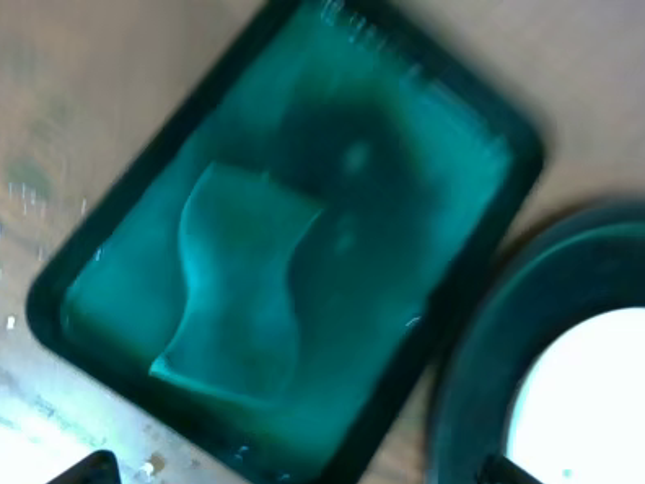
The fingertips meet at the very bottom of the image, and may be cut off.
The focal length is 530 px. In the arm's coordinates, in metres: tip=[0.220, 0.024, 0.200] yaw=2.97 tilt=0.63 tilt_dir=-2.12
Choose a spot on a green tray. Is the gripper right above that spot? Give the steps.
Green tray: at (259, 287)
Going straight down, the gripper lands at: (197, 398)
Gap right in the image ≈ 0.033 m
Gap up in the image ≈ 0.063 m
Image right, in the arm's axes = (cos(yaw), sin(yaw)) = (cos(2.97), sin(2.97)) = (-0.985, 0.171)
Image up, in the arm's axes = (-sin(yaw), cos(yaw)) = (-0.171, -0.985)
Move = gap right * image right + gap up * image up = 0.033 * (-0.985, 0.171) + 0.063 * (-0.171, -0.985) = (-0.043, -0.056) m
Target = tip + move = (0.220, 0.024) + (-0.043, -0.056) = (0.177, -0.032) m
Length of the move = sqrt((-0.043)^2 + (-0.056)^2) = 0.071 m
Lined up (within 0.02 m)? 0.071 >= 0.02, so no
